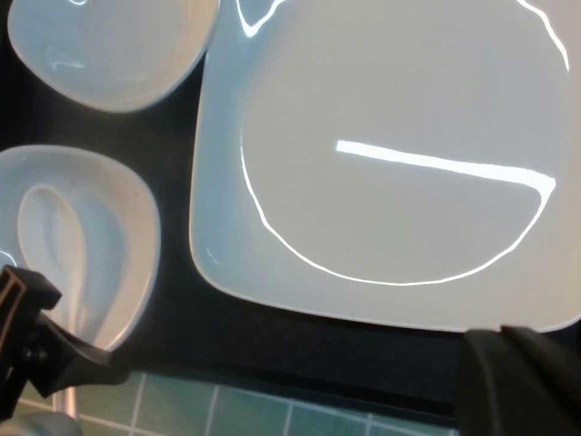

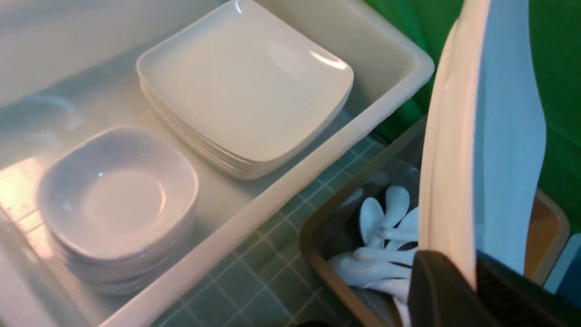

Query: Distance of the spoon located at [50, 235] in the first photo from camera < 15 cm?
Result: no
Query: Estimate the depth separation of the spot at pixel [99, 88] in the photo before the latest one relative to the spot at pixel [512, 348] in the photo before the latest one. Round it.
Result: My estimate is 25 cm.
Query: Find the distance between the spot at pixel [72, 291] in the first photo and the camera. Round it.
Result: Depth: 33 cm.
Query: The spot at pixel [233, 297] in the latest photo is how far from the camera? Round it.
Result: It's about 47 cm away.
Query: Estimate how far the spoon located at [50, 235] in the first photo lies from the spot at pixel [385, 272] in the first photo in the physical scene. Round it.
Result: Best guess: 21 cm.
